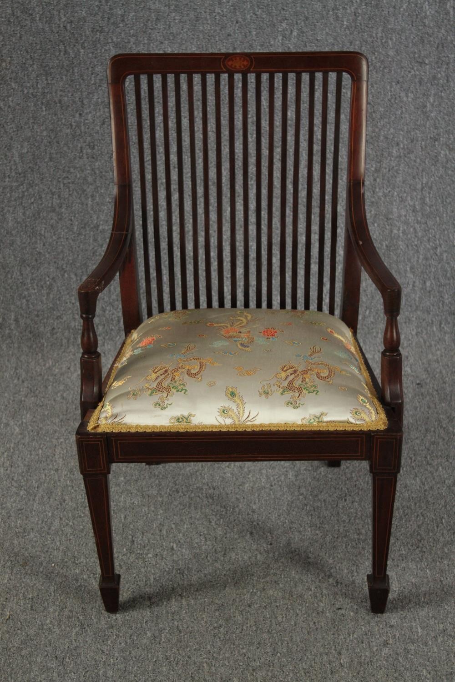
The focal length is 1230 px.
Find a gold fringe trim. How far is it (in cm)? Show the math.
Pixel: (249, 428)
Opposite edges: (91, 415), (382, 411)
Apparent size = sqrt((382 - 91)**2 + (415 - 411)**2) = 291 px
True size ~ 46.8 cm
Distance = focal length * true size / apparent size = 1230 * 46.8 / 291 = 197.8 cm
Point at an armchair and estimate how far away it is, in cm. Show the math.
Pixel: (219, 264)
Opposite edges: (117, 608), (236, 56)
Apparent size = sqrt((236 - 117)**2 + (608 - 56)**2) = 565 px
True size ~ 103.6 cm
Distance = focal length * true size / apparent size = 1230 * 103.6 / 565 = 225.5 cm
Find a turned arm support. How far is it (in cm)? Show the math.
Pixel: (386, 297)
Opposite edges: (354, 181), (401, 422)
Apparent size = sqrt((401 - 354)**2 + (422 - 181)**2) = 246 px
True size ~ 40.7 cm
Distance = focal length * true size / apparent size = 1230 * 40.7 / 246 = 203.5 cm
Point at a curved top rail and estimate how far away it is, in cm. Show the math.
Pixel: (236, 64)
Opposite edges: (108, 64), (367, 62)
Apparent size = sqrt((367 - 108)**2 + (64 - 62)**2) = 259 px
True size ~ 47.4 cm
Distance = focal length * true size / apparent size = 1230 * 47.4 / 259 = 225.1 cm
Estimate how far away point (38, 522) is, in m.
2.389
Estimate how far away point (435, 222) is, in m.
3.079
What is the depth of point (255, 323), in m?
2.221
